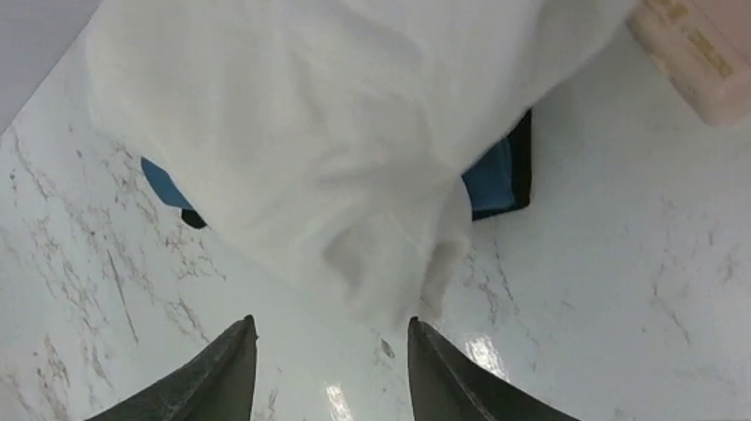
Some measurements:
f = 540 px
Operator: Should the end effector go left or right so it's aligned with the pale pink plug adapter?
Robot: right
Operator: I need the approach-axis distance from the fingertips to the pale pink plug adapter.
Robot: approx. 8.1 cm
